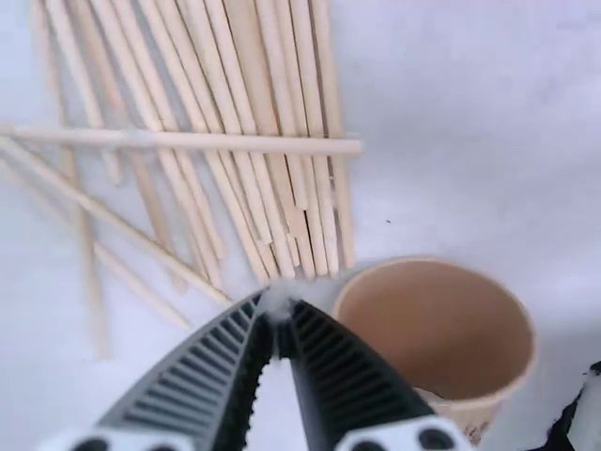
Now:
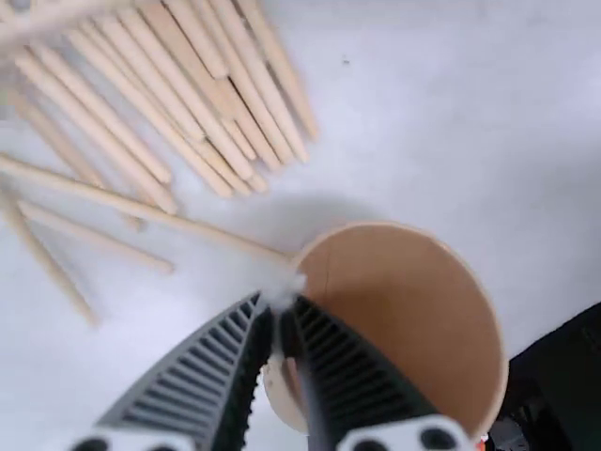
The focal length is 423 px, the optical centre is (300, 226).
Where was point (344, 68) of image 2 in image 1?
[386, 225]
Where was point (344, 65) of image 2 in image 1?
[386, 223]
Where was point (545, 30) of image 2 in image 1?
[528, 244]
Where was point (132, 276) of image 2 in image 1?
[153, 326]
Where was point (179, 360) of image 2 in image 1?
on the gripper
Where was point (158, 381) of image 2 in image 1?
on the gripper
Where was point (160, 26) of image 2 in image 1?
[274, 165]
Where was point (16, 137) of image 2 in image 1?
[122, 196]
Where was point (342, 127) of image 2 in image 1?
[369, 263]
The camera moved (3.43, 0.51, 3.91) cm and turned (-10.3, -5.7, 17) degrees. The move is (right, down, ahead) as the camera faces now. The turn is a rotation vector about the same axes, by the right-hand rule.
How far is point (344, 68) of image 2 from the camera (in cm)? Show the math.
Same point in image 1: (386, 225)
Lens distortion: small
Corrected for the turn = (386, 225) rotated by (10.3, 5.7, -17) degrees = (417, 115)
Disparity in x = 417 − 344 = 73 px
Pixels from centre = 417 − 300 = 117 px
Depth = (focal length × move right − pixels from centre × move ahead) ÷ disparity = (423 × 3.43 − 117 × 3.91) ÷ 73 = (1450.89 − 457.47) ÷ 73 = 993.42 ÷ 73 = 13.6 cm
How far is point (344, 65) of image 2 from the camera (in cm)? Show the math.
Same point in image 1: (386, 223)
Lens distortion: small
Corrected for the turn = (386, 223) rotated by (10.3, 5.7, -17) degrees = (416, 113)
Disparity in x = 416 − 344 = 72 px
Pixels from centre = 416 − 300 = 116 px
Depth = (focal length × move right − pixels from centre × move ahead) ÷ disparity = (423 × 3.43 − 116 × 3.91) ÷ 72 = (1450.89 − 453.56) ÷ 72 = 997.33 ÷ 72 = 13.9 cm
